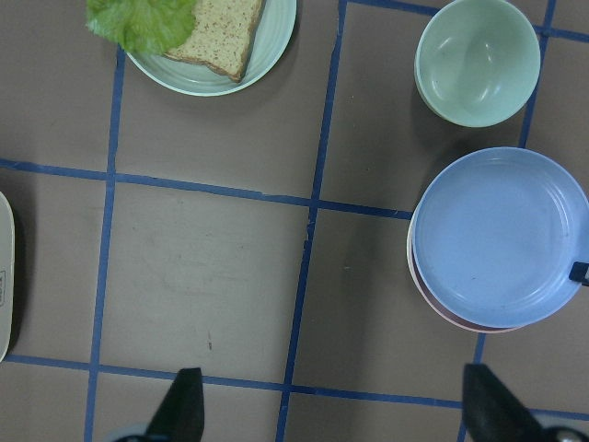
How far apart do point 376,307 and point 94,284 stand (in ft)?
1.152

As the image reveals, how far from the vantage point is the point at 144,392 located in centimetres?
54.2

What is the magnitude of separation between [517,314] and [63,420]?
58.3 centimetres

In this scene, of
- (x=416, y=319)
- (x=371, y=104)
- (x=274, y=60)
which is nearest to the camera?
(x=274, y=60)

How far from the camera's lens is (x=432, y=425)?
1.860ft

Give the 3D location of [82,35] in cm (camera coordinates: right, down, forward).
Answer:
(-24.4, -21.3, 48.4)

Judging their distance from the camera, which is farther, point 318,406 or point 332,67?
point 318,406

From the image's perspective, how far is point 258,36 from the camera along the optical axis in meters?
0.487

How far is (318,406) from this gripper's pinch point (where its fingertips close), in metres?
0.435

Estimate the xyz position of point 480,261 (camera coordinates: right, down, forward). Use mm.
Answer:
(230, 49, 534)

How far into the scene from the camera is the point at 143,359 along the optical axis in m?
0.536

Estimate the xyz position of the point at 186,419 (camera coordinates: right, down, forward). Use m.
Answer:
(-0.032, 0.058, 0.125)

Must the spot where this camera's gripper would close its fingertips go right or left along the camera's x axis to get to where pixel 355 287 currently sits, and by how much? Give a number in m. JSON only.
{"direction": "right", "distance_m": 0.062}

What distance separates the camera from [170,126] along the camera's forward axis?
0.502 meters

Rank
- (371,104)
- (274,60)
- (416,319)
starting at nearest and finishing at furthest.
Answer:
1. (274,60)
2. (371,104)
3. (416,319)

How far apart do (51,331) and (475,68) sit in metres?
0.603

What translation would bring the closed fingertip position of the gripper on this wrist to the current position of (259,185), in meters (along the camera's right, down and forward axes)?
(-0.057, -0.102, 0.355)

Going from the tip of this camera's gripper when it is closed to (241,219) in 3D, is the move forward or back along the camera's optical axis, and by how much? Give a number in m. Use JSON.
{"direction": "forward", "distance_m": 0.359}

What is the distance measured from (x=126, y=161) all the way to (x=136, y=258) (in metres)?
0.117

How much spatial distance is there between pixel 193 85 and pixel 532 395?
0.586 m

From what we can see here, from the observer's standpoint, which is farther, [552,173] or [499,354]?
[499,354]

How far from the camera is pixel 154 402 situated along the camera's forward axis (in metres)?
0.544

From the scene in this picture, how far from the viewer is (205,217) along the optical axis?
1.696 feet

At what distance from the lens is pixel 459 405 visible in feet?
1.855

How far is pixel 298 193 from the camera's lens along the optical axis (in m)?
0.519

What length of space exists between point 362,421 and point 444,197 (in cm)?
30.9

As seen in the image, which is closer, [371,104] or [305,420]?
[371,104]
